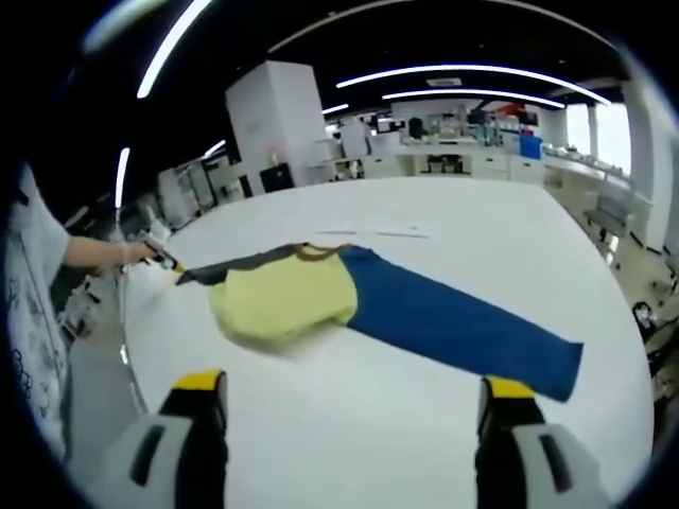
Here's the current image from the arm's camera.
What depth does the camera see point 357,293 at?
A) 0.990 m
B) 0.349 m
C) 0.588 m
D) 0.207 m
B
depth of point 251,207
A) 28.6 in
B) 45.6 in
B
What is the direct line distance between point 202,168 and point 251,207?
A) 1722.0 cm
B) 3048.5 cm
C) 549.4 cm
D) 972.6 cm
C
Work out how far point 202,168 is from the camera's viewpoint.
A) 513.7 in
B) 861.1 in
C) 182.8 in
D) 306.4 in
C
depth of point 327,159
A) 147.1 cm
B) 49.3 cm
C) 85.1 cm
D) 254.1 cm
D
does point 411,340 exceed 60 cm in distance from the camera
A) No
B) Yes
A
